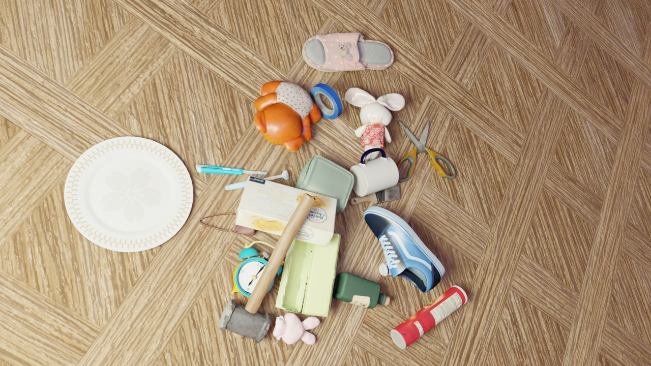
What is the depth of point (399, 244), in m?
1.059
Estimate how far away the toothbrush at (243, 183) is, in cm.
107.0
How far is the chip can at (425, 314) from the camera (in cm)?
113.4
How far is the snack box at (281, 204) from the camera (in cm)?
101.8
